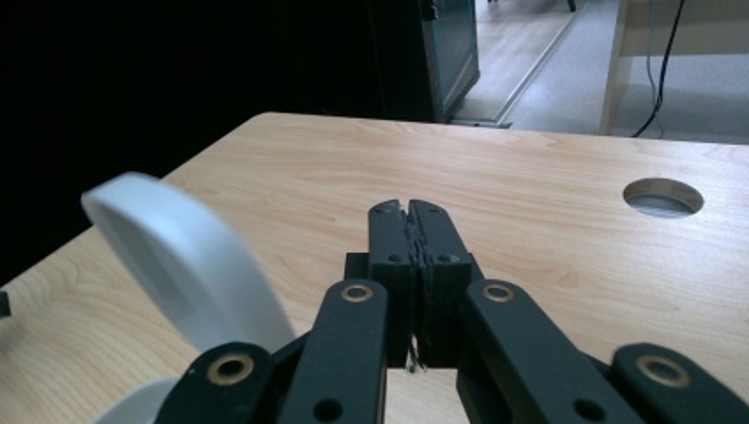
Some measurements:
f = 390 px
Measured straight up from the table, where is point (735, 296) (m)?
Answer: 0.000 metres.
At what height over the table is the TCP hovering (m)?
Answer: 0.145 metres.
